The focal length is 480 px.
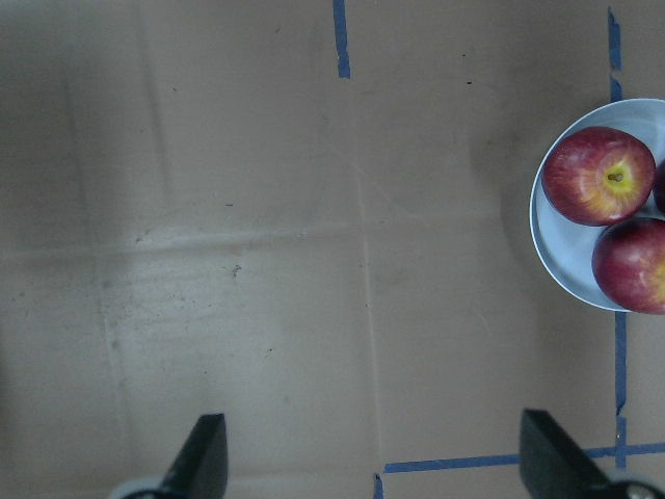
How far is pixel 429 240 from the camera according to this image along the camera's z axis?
1.451 feet

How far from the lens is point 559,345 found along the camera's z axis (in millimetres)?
454

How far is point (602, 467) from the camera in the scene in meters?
0.470

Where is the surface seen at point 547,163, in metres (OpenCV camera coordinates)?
(0.173, -0.071, 0.392)

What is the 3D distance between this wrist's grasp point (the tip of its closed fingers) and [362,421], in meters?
0.325

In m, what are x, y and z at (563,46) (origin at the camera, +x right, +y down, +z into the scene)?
(0.199, -0.178, 0.417)

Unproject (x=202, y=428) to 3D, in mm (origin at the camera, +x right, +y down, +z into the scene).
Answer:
(-37, 50, 135)

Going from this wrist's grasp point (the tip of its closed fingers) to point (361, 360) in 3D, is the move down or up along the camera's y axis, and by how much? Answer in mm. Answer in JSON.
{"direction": "down", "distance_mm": 46}

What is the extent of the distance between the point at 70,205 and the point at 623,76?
1.669 feet

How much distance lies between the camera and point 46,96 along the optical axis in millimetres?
429

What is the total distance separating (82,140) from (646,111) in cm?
49.5

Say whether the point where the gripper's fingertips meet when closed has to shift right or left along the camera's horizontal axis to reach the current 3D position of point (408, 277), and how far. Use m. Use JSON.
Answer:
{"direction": "right", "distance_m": 0.057}

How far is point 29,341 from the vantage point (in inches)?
18.18

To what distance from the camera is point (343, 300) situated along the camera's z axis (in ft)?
1.481

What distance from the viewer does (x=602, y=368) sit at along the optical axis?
0.456m

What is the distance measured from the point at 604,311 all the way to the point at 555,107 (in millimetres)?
193

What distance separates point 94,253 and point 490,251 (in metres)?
0.367

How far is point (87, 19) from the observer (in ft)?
1.376

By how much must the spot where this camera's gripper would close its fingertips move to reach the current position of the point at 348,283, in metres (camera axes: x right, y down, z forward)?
(0.001, -0.028, 0.289)

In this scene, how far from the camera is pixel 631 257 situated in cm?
38.5

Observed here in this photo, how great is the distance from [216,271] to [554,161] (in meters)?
0.305

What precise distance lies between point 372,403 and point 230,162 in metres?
0.264

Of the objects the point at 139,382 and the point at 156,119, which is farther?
the point at 139,382

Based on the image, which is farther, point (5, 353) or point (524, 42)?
point (5, 353)
